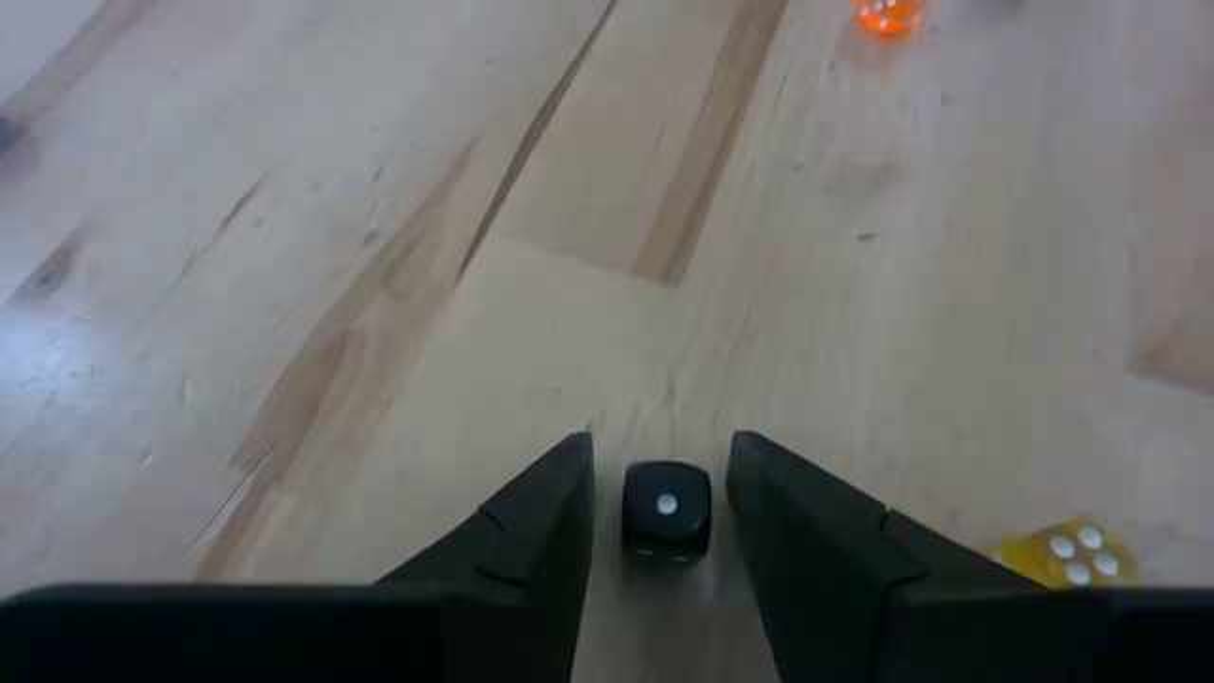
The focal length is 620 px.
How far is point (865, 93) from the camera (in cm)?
14.9
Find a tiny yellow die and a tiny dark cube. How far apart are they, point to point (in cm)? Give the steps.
Tiny yellow die: pixel (1068, 556), depth ≈ 9.1 cm
Tiny dark cube: pixel (668, 490), depth ≈ 9.6 cm
Difference across the image ≈ 6.0 cm
Depth difference = 9.6 − 9.1 = 0.5 cm
Straight-line distance = √(difference across the image² + depth difference²) = √(6.0² + 0.5²) = 6.0 cm
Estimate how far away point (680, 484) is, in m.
0.10
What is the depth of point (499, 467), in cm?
11.1
